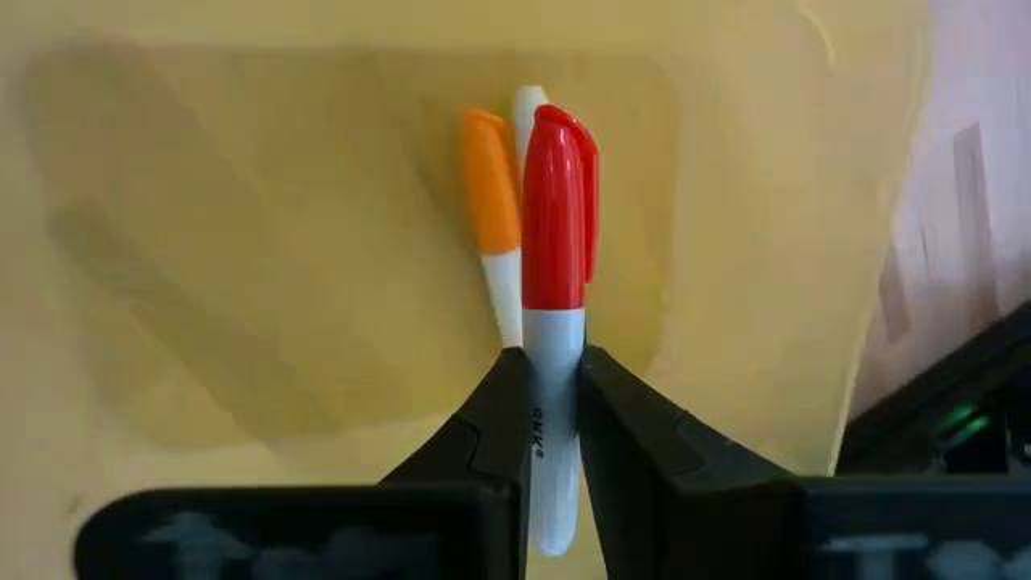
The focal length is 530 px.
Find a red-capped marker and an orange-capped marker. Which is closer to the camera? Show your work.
Red-capped marker: pixel (559, 179), depth ≈ 9.2 cm
Orange-capped marker: pixel (485, 131), depth ≈ 13.6 cm
Depths: 9.2 < 13.6
Closer: red-capped marker
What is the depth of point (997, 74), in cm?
18.3
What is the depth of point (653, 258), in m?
0.172
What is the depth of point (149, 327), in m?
0.140
